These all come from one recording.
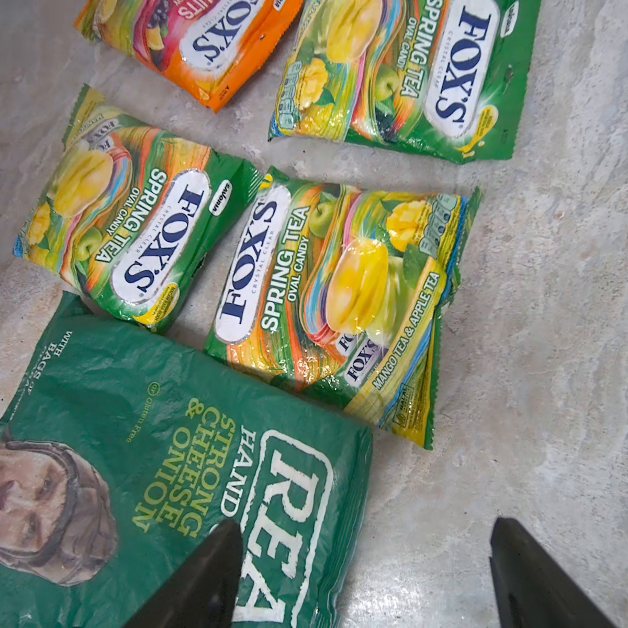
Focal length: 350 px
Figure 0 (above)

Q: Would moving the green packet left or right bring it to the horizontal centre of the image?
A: right
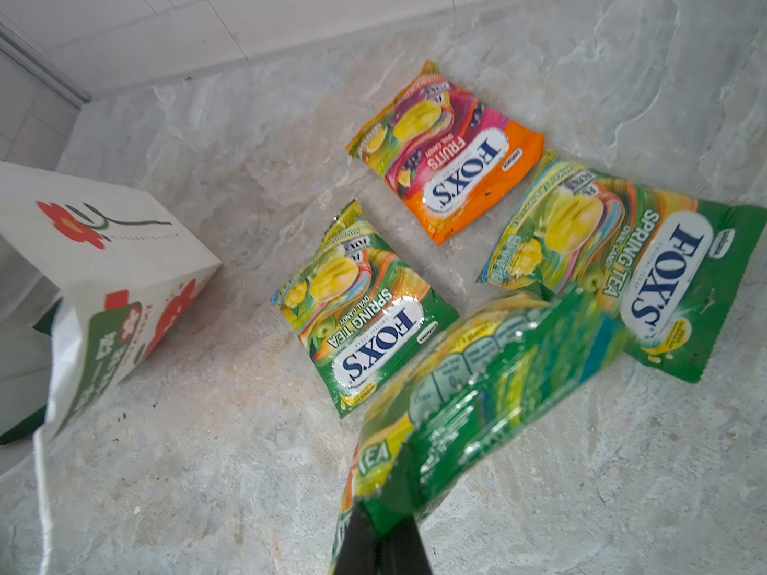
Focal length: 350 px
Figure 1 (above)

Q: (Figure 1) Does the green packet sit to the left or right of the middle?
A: right
